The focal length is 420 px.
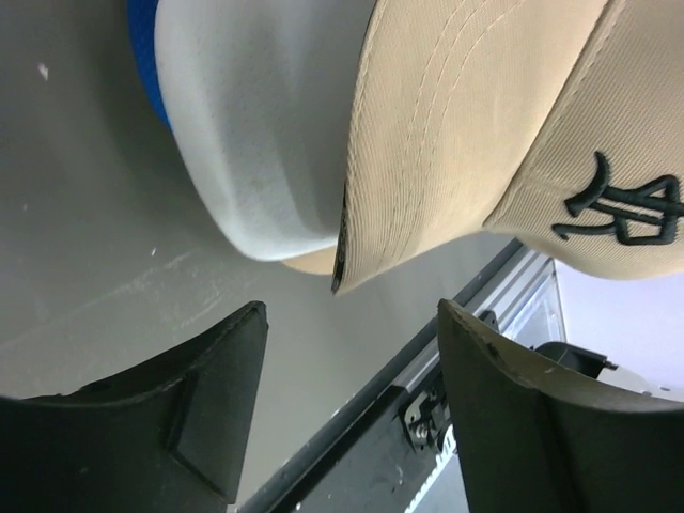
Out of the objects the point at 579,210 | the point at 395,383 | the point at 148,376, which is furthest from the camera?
the point at 395,383

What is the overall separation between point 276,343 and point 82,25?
0.756ft

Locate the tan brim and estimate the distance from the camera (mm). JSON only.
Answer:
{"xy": [426, 182], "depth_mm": 132}

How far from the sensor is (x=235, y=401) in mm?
112

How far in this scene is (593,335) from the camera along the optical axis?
693mm

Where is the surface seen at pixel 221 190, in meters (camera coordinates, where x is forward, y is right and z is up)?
(0.174, -0.053, 0.028)

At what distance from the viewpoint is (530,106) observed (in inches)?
5.58

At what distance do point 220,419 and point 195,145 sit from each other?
0.112 m

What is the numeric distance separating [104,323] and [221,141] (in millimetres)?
141

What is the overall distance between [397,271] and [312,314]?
0.110 m

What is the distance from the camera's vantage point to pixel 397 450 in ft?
1.369

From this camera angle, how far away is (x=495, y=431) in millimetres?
89

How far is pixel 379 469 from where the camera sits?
1.316 feet

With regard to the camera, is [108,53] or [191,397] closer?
[191,397]

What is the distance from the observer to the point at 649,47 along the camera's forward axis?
126 mm

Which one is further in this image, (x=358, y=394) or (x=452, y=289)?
(x=452, y=289)

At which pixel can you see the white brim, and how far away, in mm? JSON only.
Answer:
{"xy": [257, 140], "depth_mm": 165}

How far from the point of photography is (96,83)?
22.6 cm

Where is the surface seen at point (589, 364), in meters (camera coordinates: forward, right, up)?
(0.391, 0.229, -0.102)
